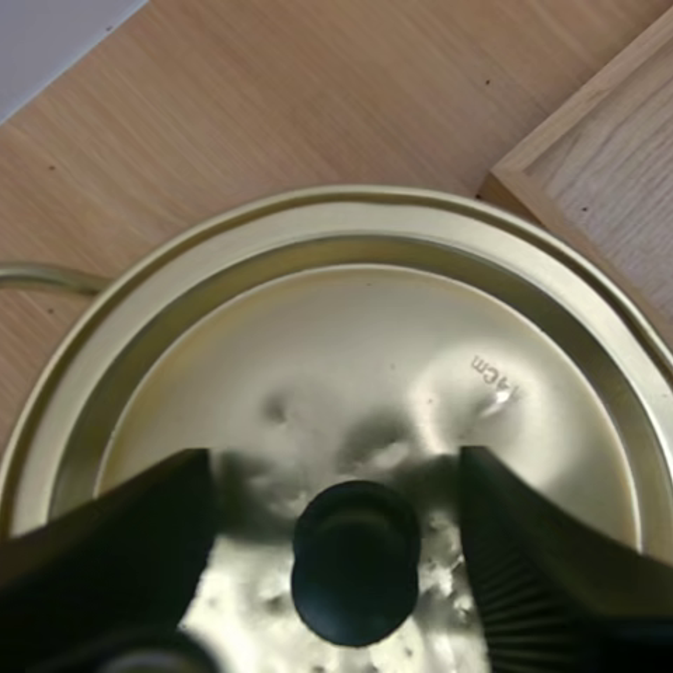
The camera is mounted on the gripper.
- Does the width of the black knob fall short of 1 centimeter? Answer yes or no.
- no
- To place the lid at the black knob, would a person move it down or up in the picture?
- down
